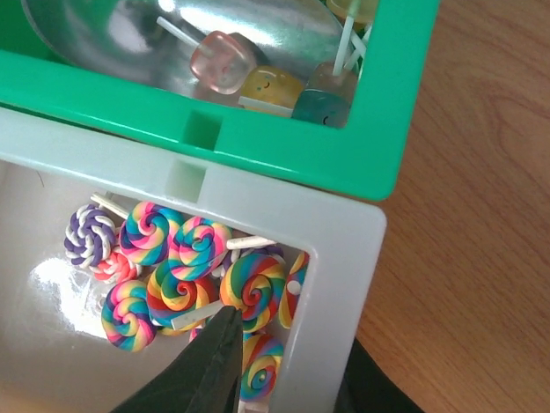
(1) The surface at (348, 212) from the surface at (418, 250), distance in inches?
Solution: The straight-line distance between the surface at (348, 212) and the surface at (418, 250) is 2.9 inches.
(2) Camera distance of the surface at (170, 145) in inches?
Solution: In this image, the depth of the surface at (170, 145) is roughly 3.0 inches.
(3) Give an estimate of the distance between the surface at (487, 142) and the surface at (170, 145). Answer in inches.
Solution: The vector from the surface at (487, 142) to the surface at (170, 145) has a length of 4.6 inches.
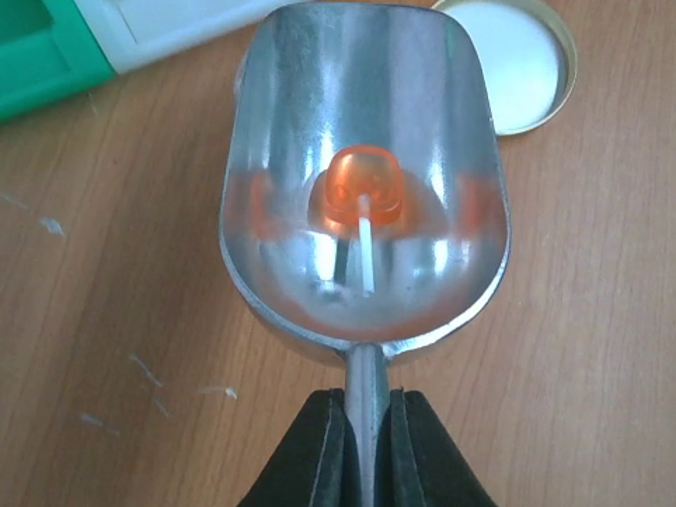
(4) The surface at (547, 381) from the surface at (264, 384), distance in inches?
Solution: The straight-line distance between the surface at (547, 381) and the surface at (264, 384) is 5.1 inches.
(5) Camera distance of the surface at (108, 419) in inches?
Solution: In this image, the depth of the surface at (108, 419) is roughly 10.0 inches.
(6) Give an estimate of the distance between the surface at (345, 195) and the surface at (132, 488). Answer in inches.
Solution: The vector from the surface at (345, 195) to the surface at (132, 488) has a length of 7.4 inches.
